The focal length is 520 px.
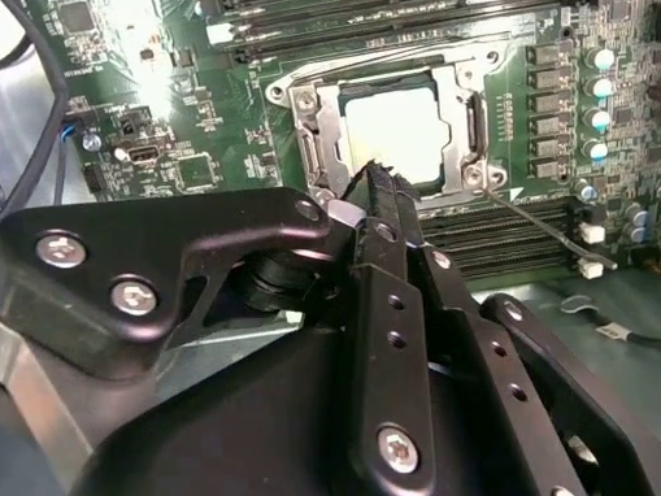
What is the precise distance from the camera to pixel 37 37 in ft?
0.667

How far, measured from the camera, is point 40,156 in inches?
7.80

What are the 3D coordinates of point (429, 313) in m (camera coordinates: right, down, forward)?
(0.021, 0.014, 0.109)

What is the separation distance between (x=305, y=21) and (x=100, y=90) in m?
0.094

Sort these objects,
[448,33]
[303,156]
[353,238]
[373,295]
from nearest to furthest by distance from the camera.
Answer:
1. [373,295]
2. [353,238]
3. [448,33]
4. [303,156]

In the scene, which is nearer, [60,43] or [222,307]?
[222,307]

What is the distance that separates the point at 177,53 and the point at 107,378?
0.588 feet

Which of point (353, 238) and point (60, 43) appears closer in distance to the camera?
point (353, 238)

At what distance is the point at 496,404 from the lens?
0.259ft

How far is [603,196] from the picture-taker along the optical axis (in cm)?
24.4

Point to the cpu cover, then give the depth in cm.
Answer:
(470, 126), 22.3 cm

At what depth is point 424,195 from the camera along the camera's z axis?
238 mm

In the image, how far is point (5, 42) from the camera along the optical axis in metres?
0.223

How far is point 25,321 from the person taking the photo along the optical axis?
67mm

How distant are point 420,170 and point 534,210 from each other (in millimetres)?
62

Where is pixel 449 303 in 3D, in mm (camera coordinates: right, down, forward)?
(25, 11, 108)

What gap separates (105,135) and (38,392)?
189 mm

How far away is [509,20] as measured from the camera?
20.6 centimetres
